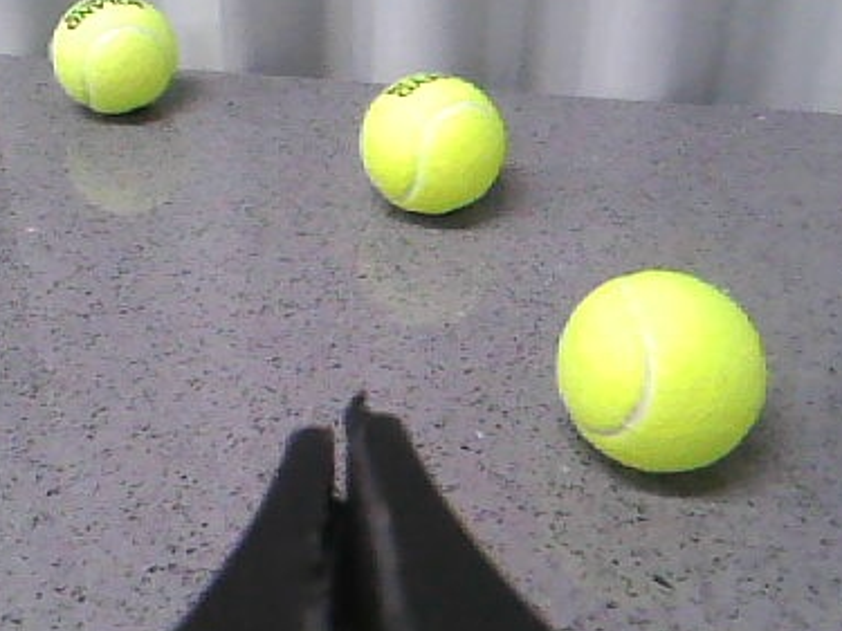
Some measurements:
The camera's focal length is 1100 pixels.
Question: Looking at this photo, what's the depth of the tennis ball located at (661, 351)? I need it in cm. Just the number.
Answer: 34.5

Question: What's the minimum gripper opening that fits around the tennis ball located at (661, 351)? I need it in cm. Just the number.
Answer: 6.5

